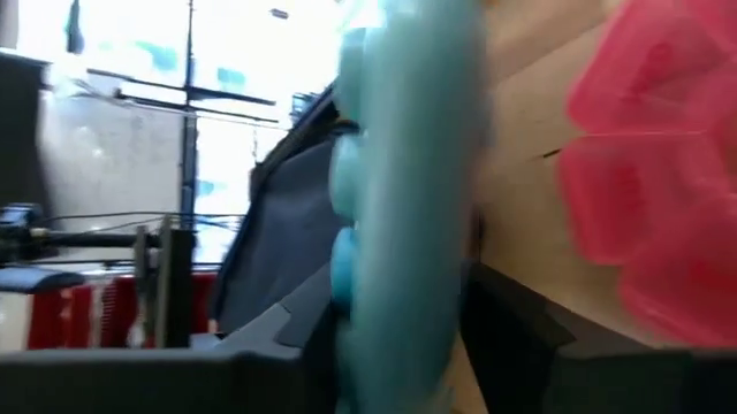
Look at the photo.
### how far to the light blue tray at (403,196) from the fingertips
It's 49 millimetres.

